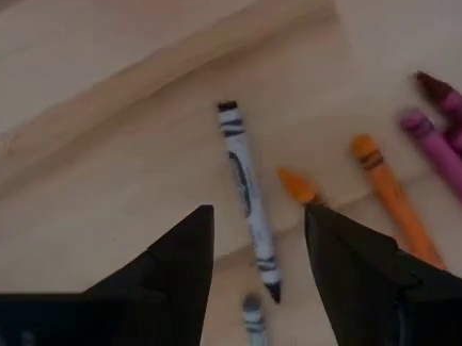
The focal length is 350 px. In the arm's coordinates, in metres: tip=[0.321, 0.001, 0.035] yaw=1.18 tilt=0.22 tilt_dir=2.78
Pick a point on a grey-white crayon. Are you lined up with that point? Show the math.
Grey-white crayon: at (245, 180)
Going straight down, the gripper lands at: (256, 189)
Offset right in the image ≈ -0.005 m
Offset up in the image ≈ 0.003 m
Image right, in the arm's axes = (cos(yaw), sin(yaw)) = (cos(1.18), sin(1.18)) = (0.381, 0.925)
Image up, in the arm's axes = (-sin(yaw), cos(yaw)) = (-0.925, 0.381)
Move = offset right * image right + offset up * image up = -0.005 * (0.381, 0.925) + 0.003 * (-0.925, 0.381) = (-0.005, -0.003) m
Goal = tip + move = (0.321, 0.001) + (-0.005, -0.003) = (0.316, -0.002) m
Distance to move = sqrt((-0.005)^2 + (-0.003)^2) = 0.006 m
Lined up (within 0.02 m)? 0.006 < 0.02, so yes
